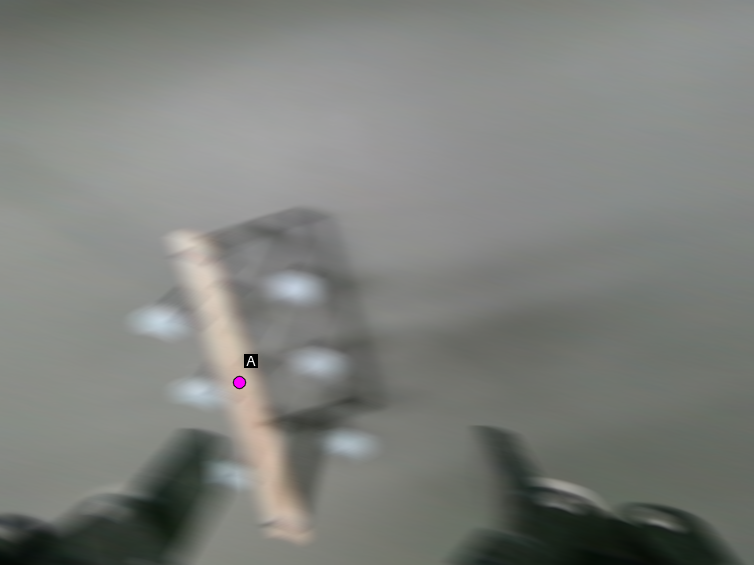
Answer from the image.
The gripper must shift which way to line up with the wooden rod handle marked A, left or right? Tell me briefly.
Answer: Left, as far as I can tell.
